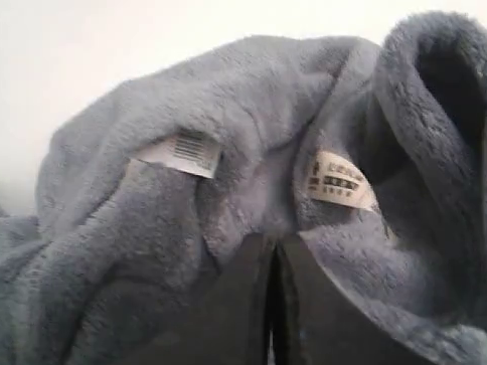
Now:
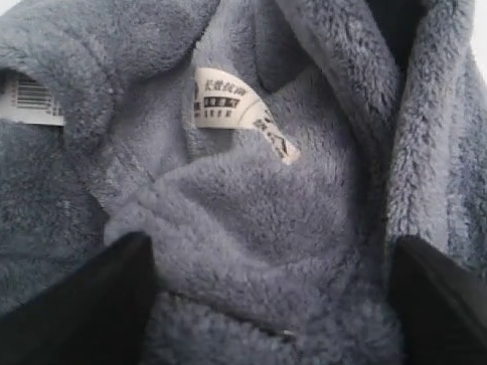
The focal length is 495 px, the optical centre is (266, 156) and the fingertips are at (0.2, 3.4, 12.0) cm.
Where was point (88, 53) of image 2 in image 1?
[256, 130]
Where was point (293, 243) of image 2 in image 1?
[403, 304]
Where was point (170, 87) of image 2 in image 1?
[275, 156]
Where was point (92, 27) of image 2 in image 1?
[259, 109]
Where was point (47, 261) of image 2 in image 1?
[159, 288]
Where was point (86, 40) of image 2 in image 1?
[256, 119]
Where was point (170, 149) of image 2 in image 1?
[272, 209]
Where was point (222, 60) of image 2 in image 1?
[341, 149]
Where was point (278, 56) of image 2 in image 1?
[381, 153]
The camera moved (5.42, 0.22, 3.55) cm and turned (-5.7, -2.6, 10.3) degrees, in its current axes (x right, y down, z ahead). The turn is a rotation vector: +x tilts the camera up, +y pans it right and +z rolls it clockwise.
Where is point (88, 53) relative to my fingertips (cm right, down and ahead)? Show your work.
In image 1: (256, 130)
Lens distortion: small
Corrected for the turn = (256, 130) rotated by (5.7, 2.6, -10.3) degrees = (269, 81)
Shift in x = 269 - 88 = 181 px
Pixels from centre = 269 - 266 = 3 px
Depth = (focal length · move right - pixels from centre · move ahead) / shift = (495 · 5.42 - 3 · 3.55) / 181 = (2682.9 - 10.65) / 181 = 2672.25 / 181 = 14.8 cm
Right of the camera = (x - centre x) · depth / focal length = (88 - 266) · 14.8 / 495 = -5.3 cm
Down from the camera = (y - centre y) · depth / focal length = (53 - 156) · 14.8 / 495 = -3.1 cm
Offset = (right, down, depth) - fingertips = (-5.3, -3.1, 14.8) - (0.2, 3.4, 12.0) = (-5.5, -6.5, 2.8) cm
Between the fingers? no
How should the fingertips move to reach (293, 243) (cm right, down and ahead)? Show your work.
In image 1: (403, 304)
Lens distortion: small
Corrected for the turn = (403, 304) rotated by (5.7, 2.6, -10.3) degrees = (444, 225)
Shift in x = 444 - 293 = 151 px
Pixels from centre = 444 - 266 = 178 px
Depth = (focal length · move right - pixels from centre · move ahead) / shift = (495 · 5.42 - 178 · 3.55) / 151 = (2682.9 - 631.9) / 151 = 2051 / 151 = 13.6 cm
Right of the camera = (x - centre x) · depth / focal length = (293 - 266) · 13.6 / 495 = 0.7 cm
Down from the camera = (y - centre y) · depth / focal length = (243 - 156) · 13.6 / 495 = 2.4 cm
Offset = (right, down, depth) - fingertips = (0.7, 2.4, 13.6) - (0.2, 3.4, 12.0) = (0.5, -1.0, 1.6) cm
Between the fingers? no
